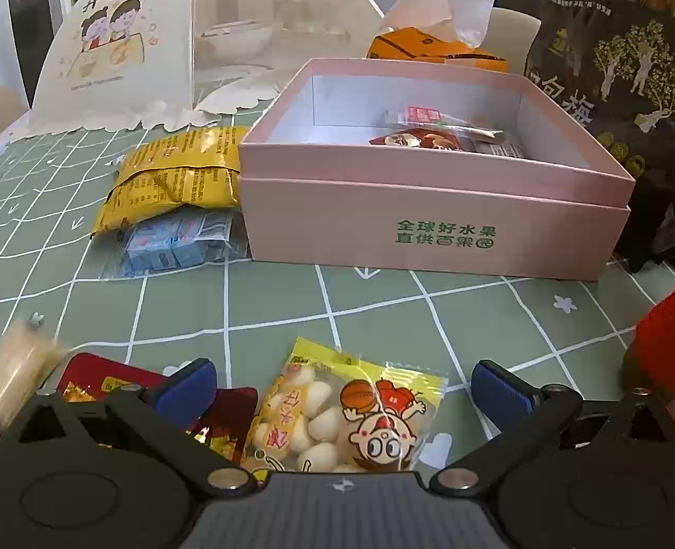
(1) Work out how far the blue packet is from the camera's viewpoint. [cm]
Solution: 19.6 centimeters
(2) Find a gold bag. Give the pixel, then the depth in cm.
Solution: <176, 174>, 20.6 centimeters
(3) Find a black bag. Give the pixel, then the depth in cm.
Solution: <642, 90>, 17.4 centimeters
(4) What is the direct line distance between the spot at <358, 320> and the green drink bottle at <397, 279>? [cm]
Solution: I don't see any green drink bottle in this image.
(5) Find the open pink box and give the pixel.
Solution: <433, 226>
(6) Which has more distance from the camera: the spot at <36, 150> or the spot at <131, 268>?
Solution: the spot at <36, 150>
